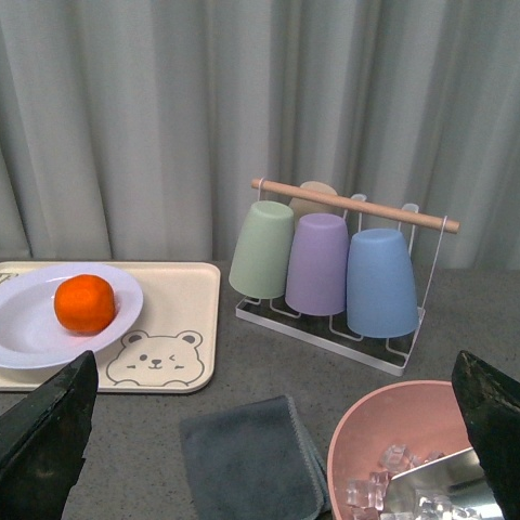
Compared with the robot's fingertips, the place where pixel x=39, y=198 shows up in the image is higher.
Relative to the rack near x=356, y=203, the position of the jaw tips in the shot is lower.
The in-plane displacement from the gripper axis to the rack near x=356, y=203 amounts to 13.9 cm right and 12.2 cm down.
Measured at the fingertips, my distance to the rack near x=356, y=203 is 44.3 cm.
